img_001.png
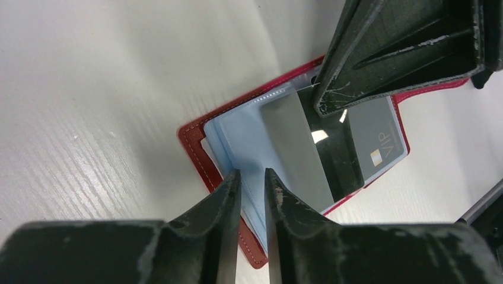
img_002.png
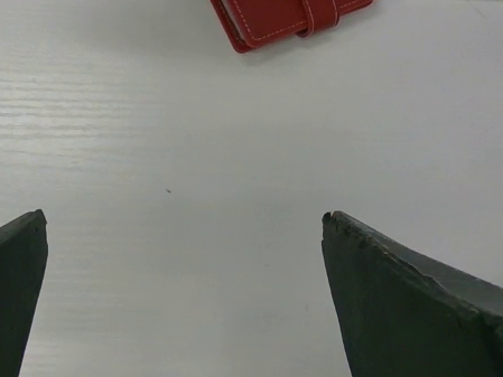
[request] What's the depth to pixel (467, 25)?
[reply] 345 millimeters
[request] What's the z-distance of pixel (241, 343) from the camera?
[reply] 262 millimeters
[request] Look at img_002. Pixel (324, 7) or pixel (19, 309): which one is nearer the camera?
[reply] Pixel (19, 309)
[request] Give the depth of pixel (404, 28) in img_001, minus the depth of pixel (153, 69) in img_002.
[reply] -148 millimeters
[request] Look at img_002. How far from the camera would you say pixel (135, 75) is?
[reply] 265 millimeters
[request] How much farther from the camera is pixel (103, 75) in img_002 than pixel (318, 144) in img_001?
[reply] 90 millimeters
